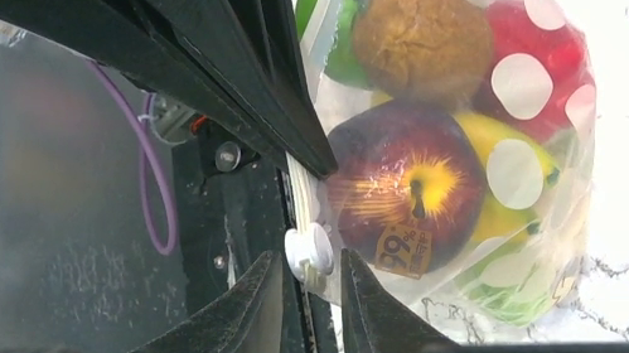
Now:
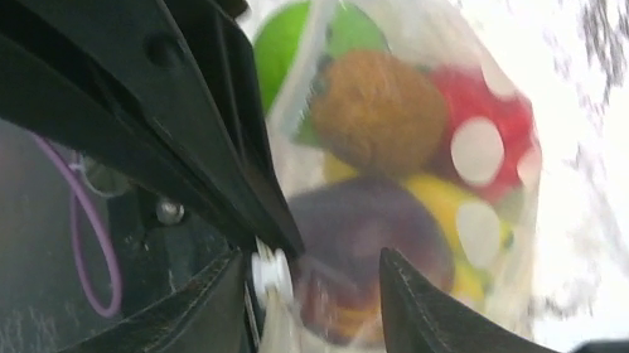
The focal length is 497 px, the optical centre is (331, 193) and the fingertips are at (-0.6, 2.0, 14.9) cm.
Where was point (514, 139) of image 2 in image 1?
[563, 74]
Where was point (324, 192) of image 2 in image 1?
[359, 117]
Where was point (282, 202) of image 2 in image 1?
[314, 118]
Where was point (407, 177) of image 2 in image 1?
[447, 107]
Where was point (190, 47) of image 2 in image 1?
out of view
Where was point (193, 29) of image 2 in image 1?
out of view
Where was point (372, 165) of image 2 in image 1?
[409, 90]
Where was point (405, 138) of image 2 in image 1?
[445, 62]
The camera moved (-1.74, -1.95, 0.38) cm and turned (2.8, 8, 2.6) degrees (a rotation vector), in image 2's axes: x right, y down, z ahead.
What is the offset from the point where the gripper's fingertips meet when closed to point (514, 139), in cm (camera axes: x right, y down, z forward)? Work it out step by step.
Match in image 1: (563, 74)
Lens distortion: small
With the camera's turn undone = (563, 74) rotated by (-2.8, -8, -2.6) degrees = (477, 97)
Parallax in y = 97 - 139 = -42 px
Pixels from centre = 97 - 193 = -96 px
Depth = (focal length * move down - pixels from centre * move ahead) / parallax = (497 * (-1.95) - (-96) * 0.38) / (-42) = (-969.15 - (-36.48)) / (-42) = -932.67 / (-42) = 22.2 cm
Right of the camera = (x - centre x) * depth / focal length = (514 - 331) * 22.2 / 497 = 8.2 cm
Down from the camera = (y - centre y) * depth / focal length = (139 - 193) * 22.2 / 497 = -2.4 cm
From the fingertips = (right, down, depth) - fingertips = (8.2, -2.4, 22.2) - (-0.6, 2.0, 14.9) = (8.8, -4.4, 7.3) cm
Between the fingers? no
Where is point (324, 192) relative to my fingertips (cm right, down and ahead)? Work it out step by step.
Match in image 1: (359, 117)
Lens distortion: small
With the camera's turn undone = (359, 117) rotated by (-2.8, -8, -2.6) degrees = (287, 142)
Parallax in y = 142 - 192 = -50 px
Pixels from centre = 142 - 193 = -51 px
Depth = (focal length * move down - pixels from centre * move ahead) / parallax = (497 * (-1.95) - (-51) * 0.38) / (-50) = (-969.15 - (-19.38)) / (-50) = -949.77 / (-50) = 19.0 cm
Right of the camera = (x - centre x) * depth / focal length = (324 - 331) * 19.0 / 497 = -0.3 cm
Down from the camera = (y - centre y) * depth / focal length = (192 - 193) * 19.0 / 497 = 0.0 cm
From the fingertips = (right, down, depth) - fingertips = (-0.3, 0.0, 19.0) - (-0.6, 2.0, 14.9) = (0.3, -2.0, 4.1) cm
Between the fingers? no
